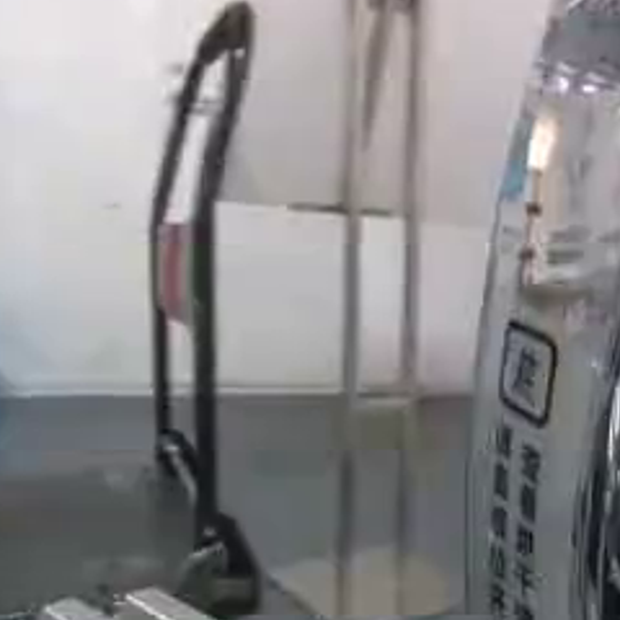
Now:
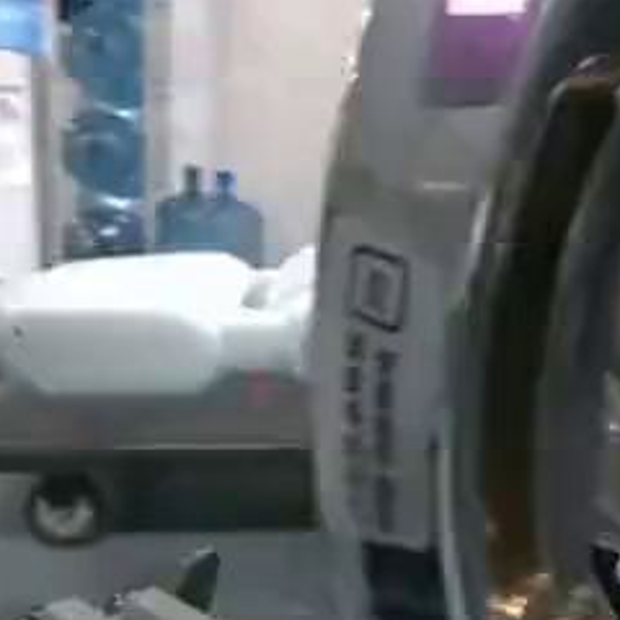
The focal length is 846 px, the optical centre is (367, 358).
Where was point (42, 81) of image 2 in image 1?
out of view
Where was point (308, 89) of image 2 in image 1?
[49, 169]
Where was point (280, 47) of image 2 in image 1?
[14, 123]
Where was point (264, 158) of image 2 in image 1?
out of view
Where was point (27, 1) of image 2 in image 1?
out of view
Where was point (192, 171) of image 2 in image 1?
out of view
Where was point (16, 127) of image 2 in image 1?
out of view
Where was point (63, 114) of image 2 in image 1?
out of view
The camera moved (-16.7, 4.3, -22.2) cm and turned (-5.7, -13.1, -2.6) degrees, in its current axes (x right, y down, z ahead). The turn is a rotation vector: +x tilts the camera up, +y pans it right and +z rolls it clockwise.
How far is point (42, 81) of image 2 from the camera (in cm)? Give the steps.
Same point in image 1: out of view, so can't triangulate
Depth: about 291.3 cm
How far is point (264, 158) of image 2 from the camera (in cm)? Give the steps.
Same point in image 1: out of view, so can't triangulate
Depth: about 329.8 cm
